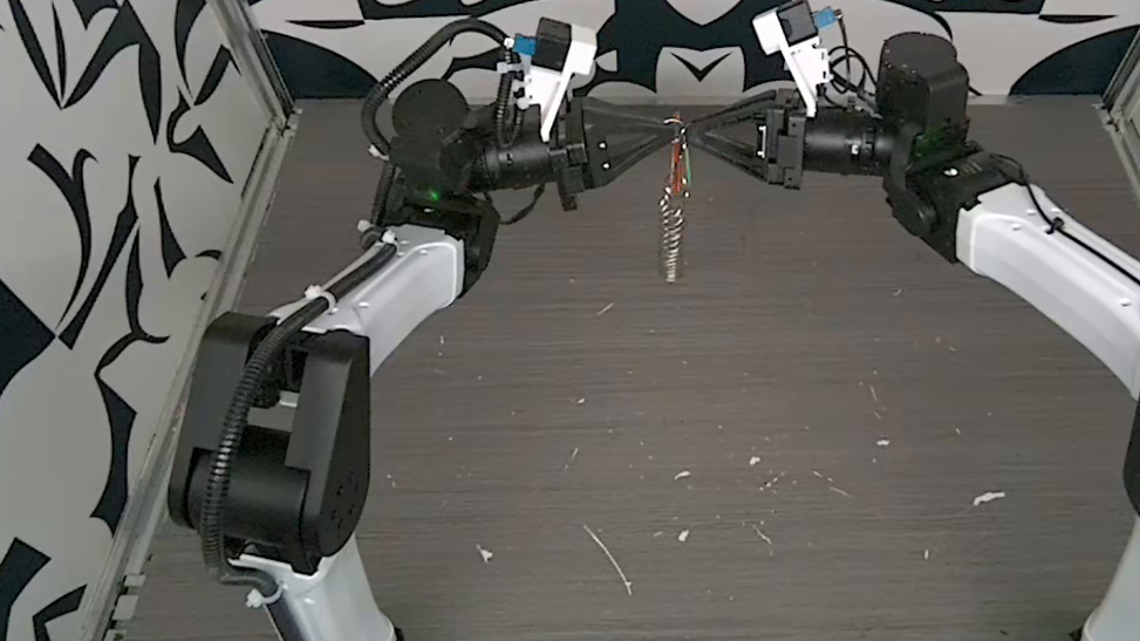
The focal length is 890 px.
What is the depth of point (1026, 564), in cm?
85.1
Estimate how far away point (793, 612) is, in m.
0.82
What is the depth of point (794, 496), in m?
0.90
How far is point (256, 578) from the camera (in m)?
0.52
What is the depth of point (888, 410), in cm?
95.0
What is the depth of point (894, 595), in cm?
83.1
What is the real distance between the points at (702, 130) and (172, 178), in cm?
64.4
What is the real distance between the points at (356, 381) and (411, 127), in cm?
22.2
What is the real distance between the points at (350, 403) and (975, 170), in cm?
46.6
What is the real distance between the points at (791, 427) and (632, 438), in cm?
16.9
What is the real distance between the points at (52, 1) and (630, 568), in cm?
76.1
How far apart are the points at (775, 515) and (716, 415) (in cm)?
11.9
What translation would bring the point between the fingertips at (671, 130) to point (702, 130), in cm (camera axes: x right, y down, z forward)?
2.6, 0.0, -0.5
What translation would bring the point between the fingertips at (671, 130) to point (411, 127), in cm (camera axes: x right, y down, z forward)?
-19.6, 0.4, -9.2
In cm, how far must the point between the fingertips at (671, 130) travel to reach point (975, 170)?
24.7
